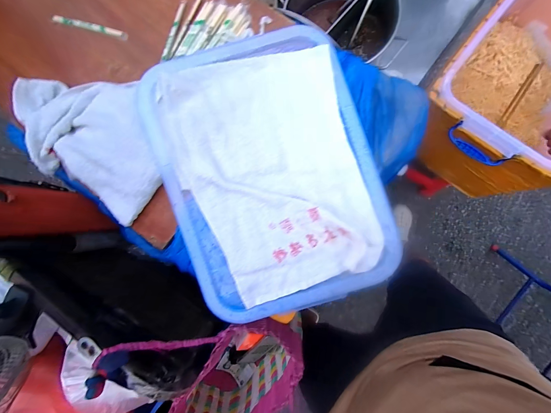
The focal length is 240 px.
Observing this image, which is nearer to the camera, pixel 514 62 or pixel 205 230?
pixel 205 230

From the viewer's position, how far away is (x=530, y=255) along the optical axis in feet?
4.20

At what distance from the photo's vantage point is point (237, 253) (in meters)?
0.43

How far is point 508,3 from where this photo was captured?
1.974 ft

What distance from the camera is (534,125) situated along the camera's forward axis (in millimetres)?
745

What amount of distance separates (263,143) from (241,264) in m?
0.22

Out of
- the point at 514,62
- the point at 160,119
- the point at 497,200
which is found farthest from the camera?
the point at 497,200

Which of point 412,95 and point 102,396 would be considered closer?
point 412,95

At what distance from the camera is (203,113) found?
1.390ft

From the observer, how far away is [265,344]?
29.46 inches

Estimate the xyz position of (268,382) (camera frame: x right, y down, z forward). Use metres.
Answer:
(-0.020, 0.518, 0.710)

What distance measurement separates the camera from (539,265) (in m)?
1.27

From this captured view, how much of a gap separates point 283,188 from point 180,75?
0.882 feet

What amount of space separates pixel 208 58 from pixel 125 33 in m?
0.23

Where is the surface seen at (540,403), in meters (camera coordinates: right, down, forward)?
(0.297, 0.221, 0.271)

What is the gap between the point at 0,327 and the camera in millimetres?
393

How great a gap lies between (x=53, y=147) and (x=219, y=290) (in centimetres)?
43.3

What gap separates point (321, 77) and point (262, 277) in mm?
373

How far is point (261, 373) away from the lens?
0.76 meters

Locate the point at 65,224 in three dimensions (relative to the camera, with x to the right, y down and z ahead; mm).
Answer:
(-538, 46, 617)

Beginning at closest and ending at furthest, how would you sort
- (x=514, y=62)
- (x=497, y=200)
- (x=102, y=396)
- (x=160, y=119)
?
(x=160, y=119) < (x=102, y=396) < (x=514, y=62) < (x=497, y=200)

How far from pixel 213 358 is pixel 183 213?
32.8 centimetres

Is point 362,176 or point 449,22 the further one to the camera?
point 449,22
